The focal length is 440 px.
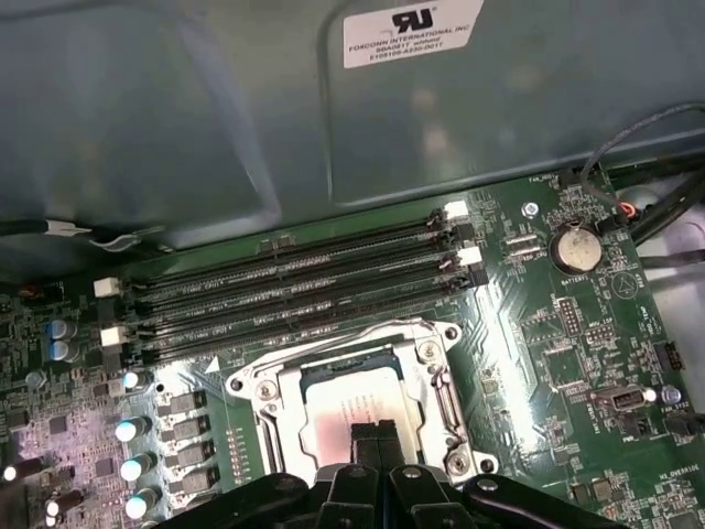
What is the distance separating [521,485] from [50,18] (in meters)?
0.138

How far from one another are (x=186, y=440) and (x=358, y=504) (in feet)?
0.362

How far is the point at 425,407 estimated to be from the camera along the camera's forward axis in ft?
0.586

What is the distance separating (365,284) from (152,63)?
0.404 feet

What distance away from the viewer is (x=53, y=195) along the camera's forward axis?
0.435 ft

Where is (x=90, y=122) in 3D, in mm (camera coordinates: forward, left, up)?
(104, 62, 35)

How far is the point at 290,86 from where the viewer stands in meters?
0.104

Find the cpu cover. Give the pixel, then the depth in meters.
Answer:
(266, 388), 0.179 meters

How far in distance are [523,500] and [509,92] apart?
0.367 ft

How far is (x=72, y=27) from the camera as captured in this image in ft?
0.252

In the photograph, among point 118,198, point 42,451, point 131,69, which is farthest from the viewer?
point 42,451

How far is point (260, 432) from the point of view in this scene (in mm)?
177

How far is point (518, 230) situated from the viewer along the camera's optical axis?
0.202 metres

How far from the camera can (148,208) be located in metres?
0.157

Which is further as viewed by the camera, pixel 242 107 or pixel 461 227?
pixel 461 227

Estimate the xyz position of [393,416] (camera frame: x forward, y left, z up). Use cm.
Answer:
(17.7, -1.8, -5.9)

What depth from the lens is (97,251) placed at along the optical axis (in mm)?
178
